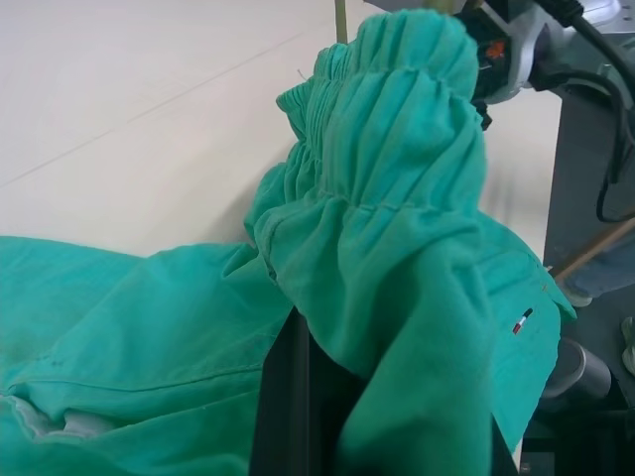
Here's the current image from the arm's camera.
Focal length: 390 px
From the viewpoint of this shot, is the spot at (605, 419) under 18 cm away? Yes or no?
No.
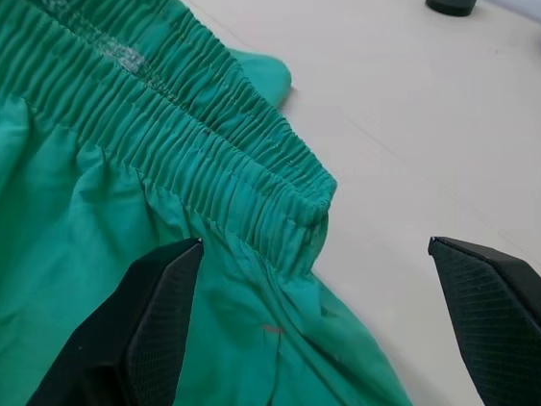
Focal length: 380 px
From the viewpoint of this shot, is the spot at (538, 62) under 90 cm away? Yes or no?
Yes.
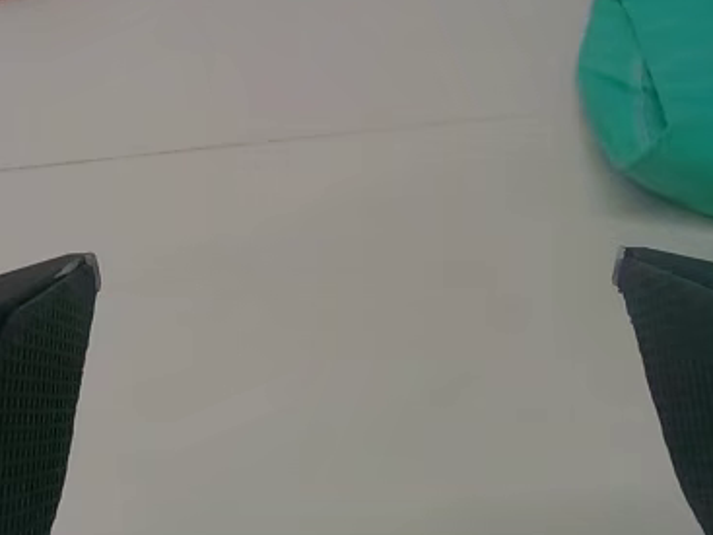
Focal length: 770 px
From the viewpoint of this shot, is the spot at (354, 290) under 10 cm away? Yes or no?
No.
